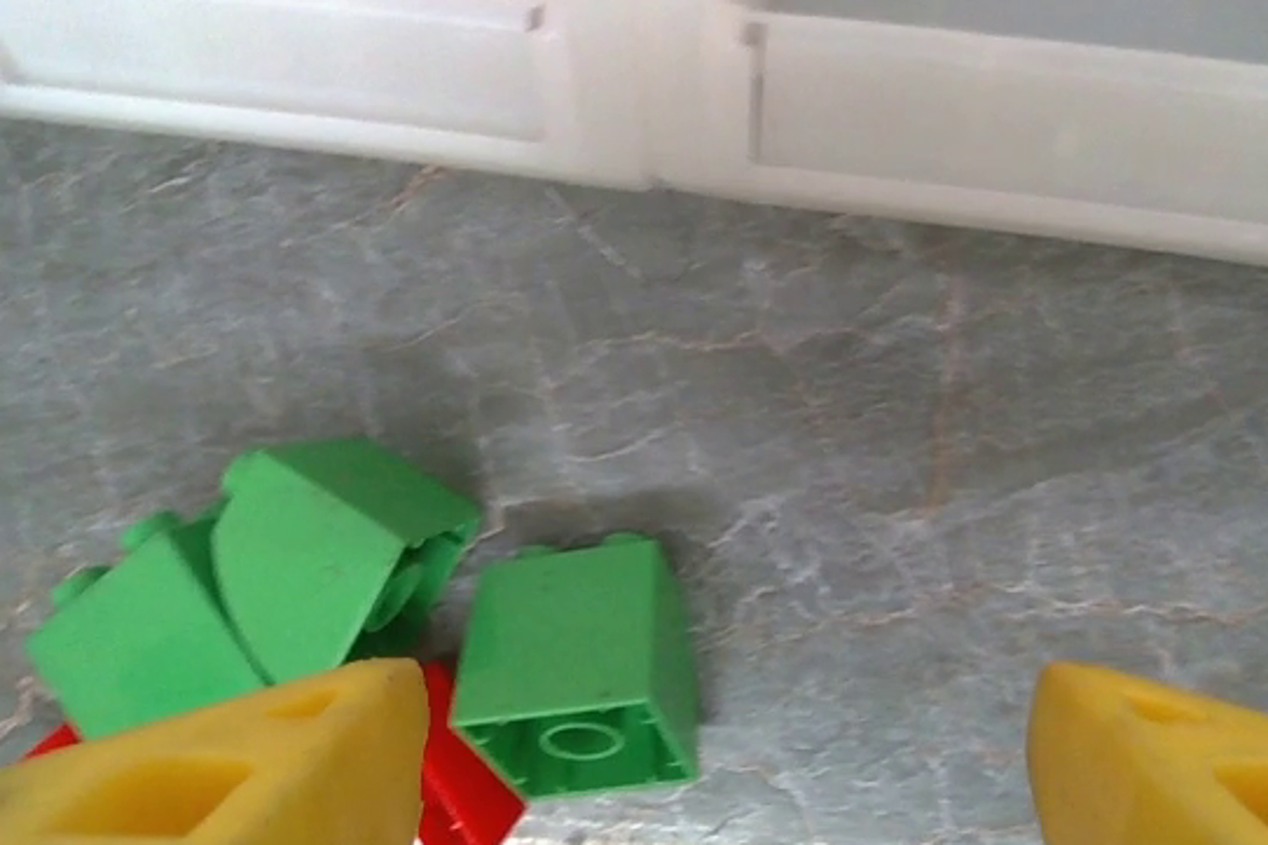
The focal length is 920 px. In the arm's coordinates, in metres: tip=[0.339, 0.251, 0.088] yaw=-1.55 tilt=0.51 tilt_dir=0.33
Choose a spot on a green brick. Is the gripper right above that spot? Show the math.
Green brick: pixel (134, 649)
Going straight down, the gripper lands at: (796, 571)
Offset right in the image ≈ -0.102 m
Offset up in the image ≈ -0.009 m
Image right, in the arm's axes = (cos(yaw), sin(yaw)) = (cos(-1.55), sin(-1.55)) = (0.021, -1.000)
Image up, in the arm's axes = (-sin(yaw), cos(yaw)) = (1.000, 0.021)
Move = offset right * image right + offset up * image up = -0.102 * (0.021, -1.000) + (-0.009) * (1.000, 0.021) = (-0.011, 0.102) m
Goal = tip + move = (0.339, 0.251) + (-0.011, 0.102) = (0.328, 0.353) m
Distance to move = sqrt((-0.011)^2 + 0.102^2) = 0.103 m
Lined up (within 0.02 m)? 0.103 >= 0.02, so no
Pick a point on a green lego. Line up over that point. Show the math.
Green lego: pixel (574, 698)
Going straight down, the gripper lands at: (796, 571)
Offset right in the image ≈ -0.030 m
Offset up in the image ≈ -0.014 m
Image right, in the arm's axes = (cos(yaw), sin(yaw)) = (cos(-1.55), sin(-1.55)) = (0.021, -1.000)
Image up, in the arm's axes = (-sin(yaw), cos(yaw)) = (1.000, 0.021)
Move = offset right * image right + offset up * image up = -0.030 * (0.021, -1.000) + (-0.014) * (1.000, 0.021) = (-0.015, 0.030) m
Goal = tip + move = (0.339, 0.251) + (-0.015, 0.030) = (0.324, 0.281) m
Distance to move = sqrt((-0.015)^2 + 0.030^2) = 0.034 m
Lined up to begin with (within 0.02 m)? 0.034 >= 0.02, so no
